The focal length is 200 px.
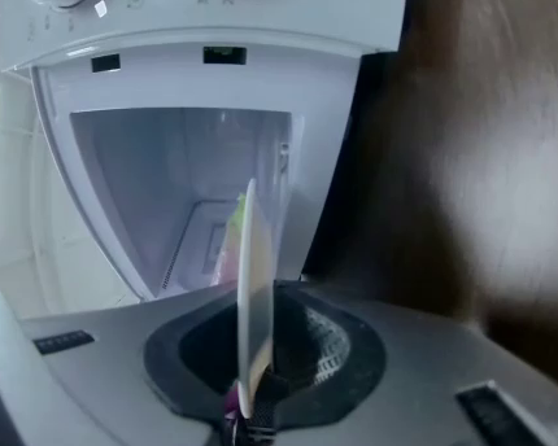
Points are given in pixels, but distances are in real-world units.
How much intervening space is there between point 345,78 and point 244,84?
0.061m

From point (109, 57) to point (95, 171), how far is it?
0.101 meters

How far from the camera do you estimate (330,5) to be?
48mm

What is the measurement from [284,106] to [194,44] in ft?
0.211

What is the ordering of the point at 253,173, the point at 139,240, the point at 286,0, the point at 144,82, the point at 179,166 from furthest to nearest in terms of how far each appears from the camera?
the point at 253,173
the point at 179,166
the point at 139,240
the point at 144,82
the point at 286,0

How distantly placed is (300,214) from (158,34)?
157 millimetres

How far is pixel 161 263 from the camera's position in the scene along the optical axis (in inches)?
11.26

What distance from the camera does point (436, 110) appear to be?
63 mm

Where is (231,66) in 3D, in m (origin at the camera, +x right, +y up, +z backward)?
(-0.026, 0.085, -0.084)

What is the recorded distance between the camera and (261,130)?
1.209 feet

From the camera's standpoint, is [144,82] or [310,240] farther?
[310,240]

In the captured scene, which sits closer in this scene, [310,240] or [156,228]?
[310,240]

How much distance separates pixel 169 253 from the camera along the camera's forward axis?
0.314m

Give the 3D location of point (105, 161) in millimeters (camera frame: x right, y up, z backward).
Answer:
(-161, 50, -138)

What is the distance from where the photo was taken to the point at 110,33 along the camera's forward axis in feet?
0.145

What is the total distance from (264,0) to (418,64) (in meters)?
0.077

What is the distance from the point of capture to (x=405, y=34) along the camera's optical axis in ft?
0.206

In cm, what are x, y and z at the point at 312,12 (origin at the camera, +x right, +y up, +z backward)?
(1.5, 8.3, -5.0)

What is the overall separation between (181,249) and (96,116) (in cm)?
27.5

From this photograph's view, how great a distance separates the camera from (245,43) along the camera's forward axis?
75 mm

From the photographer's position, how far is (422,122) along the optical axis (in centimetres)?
7.2

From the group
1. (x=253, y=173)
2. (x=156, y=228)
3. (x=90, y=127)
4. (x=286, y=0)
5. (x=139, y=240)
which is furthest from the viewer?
(x=253, y=173)

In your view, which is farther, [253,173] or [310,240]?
[253,173]
